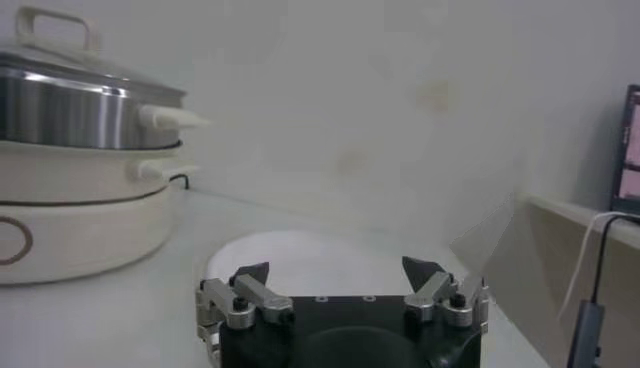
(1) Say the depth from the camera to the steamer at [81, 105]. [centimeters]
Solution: 30.3 centimeters.
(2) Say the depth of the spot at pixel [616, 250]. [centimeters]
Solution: 47.0 centimeters.
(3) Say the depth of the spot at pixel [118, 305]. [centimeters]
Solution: 33.6 centimeters.
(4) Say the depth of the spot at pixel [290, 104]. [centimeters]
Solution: 71.7 centimeters.
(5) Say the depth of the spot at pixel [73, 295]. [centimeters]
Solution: 33.8 centimeters.
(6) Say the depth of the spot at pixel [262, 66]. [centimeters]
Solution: 70.9 centimeters.
